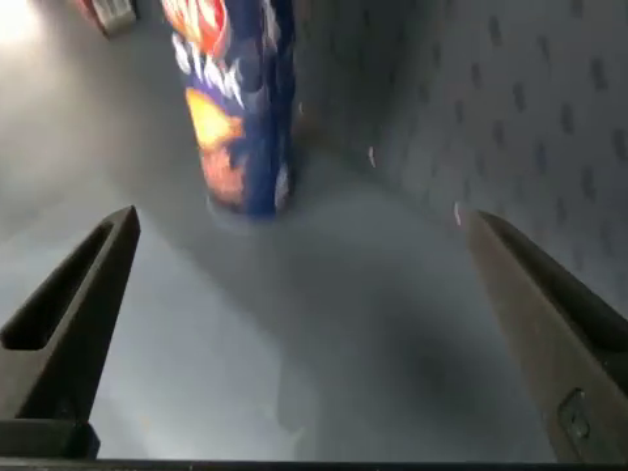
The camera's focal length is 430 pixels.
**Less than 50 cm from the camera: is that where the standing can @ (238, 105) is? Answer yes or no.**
yes

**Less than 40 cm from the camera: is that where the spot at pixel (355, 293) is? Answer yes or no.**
yes

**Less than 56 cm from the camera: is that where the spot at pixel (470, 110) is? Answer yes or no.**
yes

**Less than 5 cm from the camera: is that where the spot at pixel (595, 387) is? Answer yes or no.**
no

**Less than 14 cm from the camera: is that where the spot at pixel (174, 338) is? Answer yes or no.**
no

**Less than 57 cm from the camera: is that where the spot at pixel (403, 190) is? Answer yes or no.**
yes

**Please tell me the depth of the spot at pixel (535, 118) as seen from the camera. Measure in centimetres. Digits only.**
23.1

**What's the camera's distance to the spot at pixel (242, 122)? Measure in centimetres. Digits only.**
23.5

